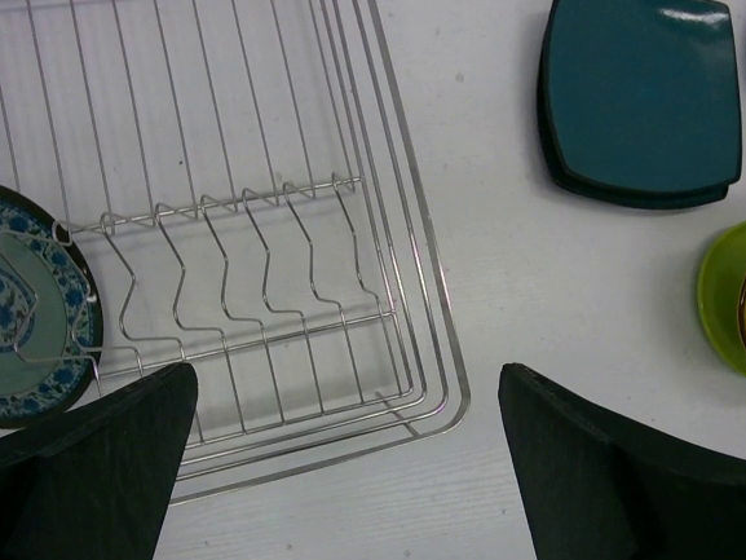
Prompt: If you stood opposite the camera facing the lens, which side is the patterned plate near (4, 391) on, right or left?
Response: right

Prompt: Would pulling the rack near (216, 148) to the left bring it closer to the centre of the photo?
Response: no

